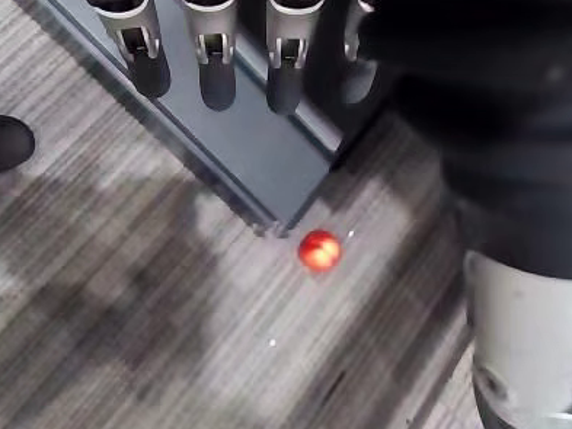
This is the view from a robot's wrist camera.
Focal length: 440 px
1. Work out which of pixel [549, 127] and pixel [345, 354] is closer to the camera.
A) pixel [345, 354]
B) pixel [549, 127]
B
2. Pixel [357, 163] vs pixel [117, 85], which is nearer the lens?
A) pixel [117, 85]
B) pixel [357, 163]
A
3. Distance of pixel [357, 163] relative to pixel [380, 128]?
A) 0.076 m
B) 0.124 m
A
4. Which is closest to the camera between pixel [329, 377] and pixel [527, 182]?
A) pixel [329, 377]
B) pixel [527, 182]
B
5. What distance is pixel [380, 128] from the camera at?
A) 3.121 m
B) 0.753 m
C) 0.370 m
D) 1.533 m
B
